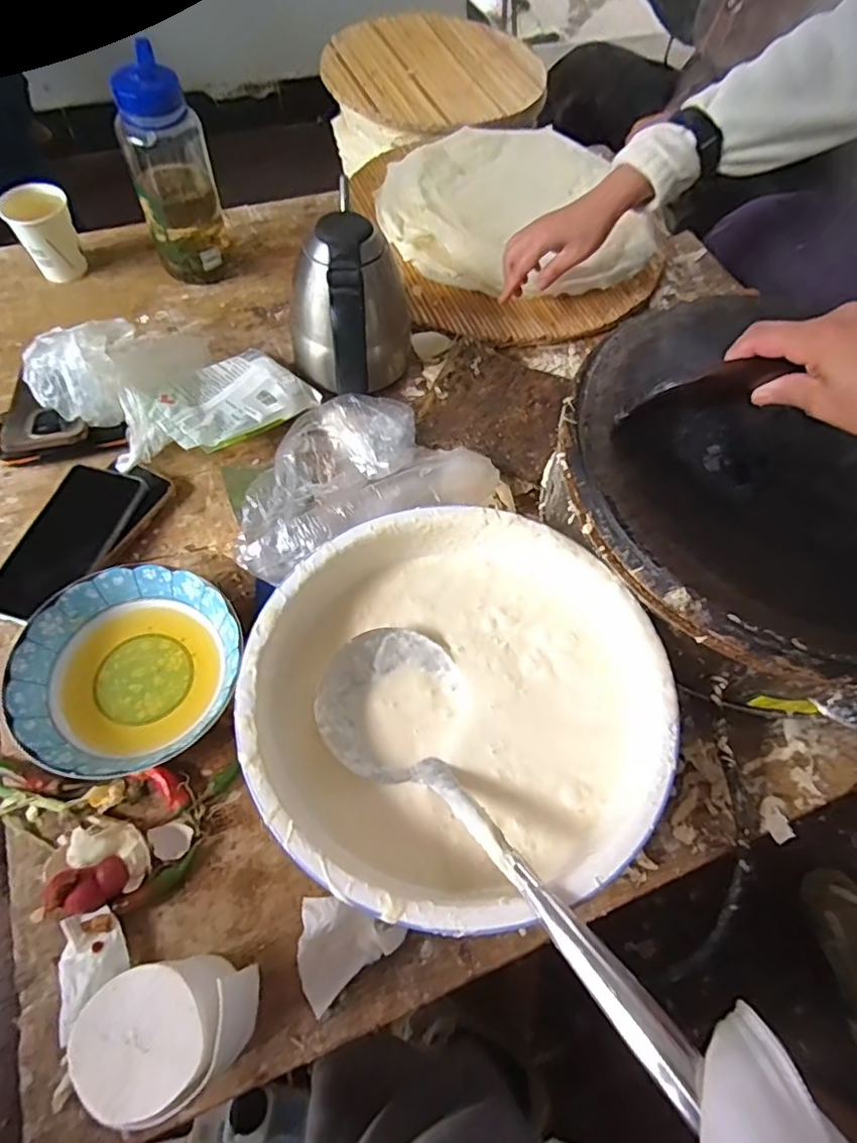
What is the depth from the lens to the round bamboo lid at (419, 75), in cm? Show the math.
Edge pixels: (319, 74), (546, 74)
Physical span across the line of sight ≈ 38.6 cm
Span in pixels = 546 - 319 = 227 px
Focal length ≈ 600 px
Distance = focal length × physical span / span in pixels = 600 × 38.6 / 227 = 102.0 cm
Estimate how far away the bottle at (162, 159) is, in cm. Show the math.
Edge pixels: (135, 38), (216, 281)
Physical span across the line of sight ≈ 29.3 cm
Span in pixels = √((216 - 135)² + (281 - 38)²) = 256 px
Distance = focal length × physical span / span in pixels = 600 × 29.3 / 256 = 68.7 cm
